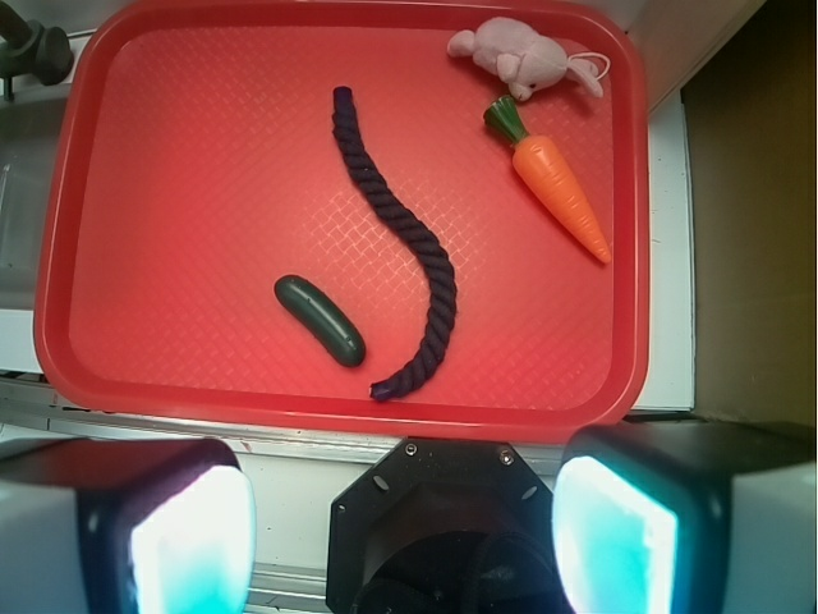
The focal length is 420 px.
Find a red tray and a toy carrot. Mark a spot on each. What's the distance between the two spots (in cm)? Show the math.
Red tray: pixel (193, 395), depth ≈ 28.1 cm
Toy carrot: pixel (557, 193), depth ≈ 27.3 cm
Offset across the image ≈ 27.7 cm
Depth offset = 28.1 - 27.3 = 0.8 cm
Total distance = √(offset across the image² + depth offset²) = √(27.7² + 0.8²) = 27.7 cm
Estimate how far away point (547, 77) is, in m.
0.278
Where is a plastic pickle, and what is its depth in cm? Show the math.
Position in the image: (321, 321)
Edges: (282, 278), (362, 360)
Apparent span = √((362 - 282)² + (360 - 278)²) = 115 px
Actual span ≈ 7.5 cm
Distance from the camera = focal length · actual span / apparent span = 420 · 7.5 / 115 = 27.4 cm
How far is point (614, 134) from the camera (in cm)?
29.4
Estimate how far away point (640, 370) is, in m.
0.270
